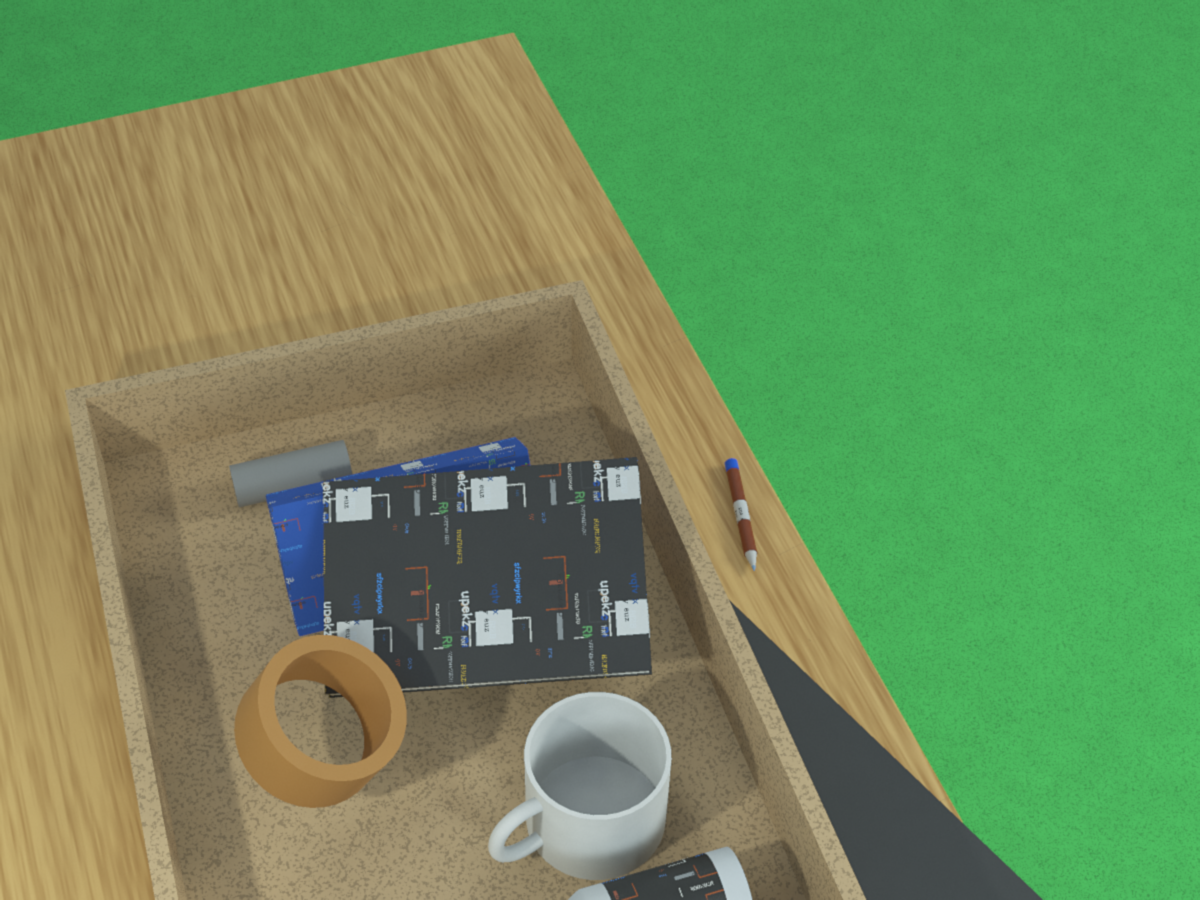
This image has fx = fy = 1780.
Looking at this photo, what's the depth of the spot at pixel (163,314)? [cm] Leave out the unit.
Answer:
147
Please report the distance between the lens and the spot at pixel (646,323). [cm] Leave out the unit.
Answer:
147
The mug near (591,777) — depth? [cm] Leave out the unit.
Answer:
119
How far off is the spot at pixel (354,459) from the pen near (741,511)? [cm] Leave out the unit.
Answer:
30
